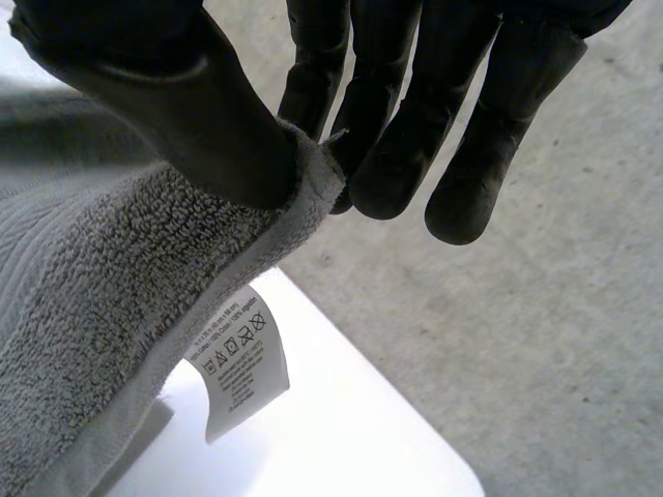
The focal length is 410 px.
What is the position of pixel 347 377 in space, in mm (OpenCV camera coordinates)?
(29, 197, 608)

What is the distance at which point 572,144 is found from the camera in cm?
57.4

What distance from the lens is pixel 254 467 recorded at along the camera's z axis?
366 millimetres

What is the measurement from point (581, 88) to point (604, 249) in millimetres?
228

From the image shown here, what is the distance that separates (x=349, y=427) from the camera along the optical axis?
51.3cm

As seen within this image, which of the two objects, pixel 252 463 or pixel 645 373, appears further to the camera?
pixel 645 373

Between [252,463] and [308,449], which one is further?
[308,449]

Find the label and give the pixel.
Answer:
(237, 366)

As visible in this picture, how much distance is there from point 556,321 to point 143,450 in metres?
0.568

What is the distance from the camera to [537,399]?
2.050 feet

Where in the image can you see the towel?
(93, 279)

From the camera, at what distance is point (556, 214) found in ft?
1.938

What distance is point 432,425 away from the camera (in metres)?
0.680

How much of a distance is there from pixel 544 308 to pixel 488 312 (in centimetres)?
8.0

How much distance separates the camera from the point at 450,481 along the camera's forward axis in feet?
1.912

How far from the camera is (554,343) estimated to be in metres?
0.609

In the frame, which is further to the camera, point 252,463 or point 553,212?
point 553,212

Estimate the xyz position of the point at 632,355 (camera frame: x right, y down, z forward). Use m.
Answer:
(0.437, 0.159, 0.579)

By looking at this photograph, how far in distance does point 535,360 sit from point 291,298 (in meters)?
0.392
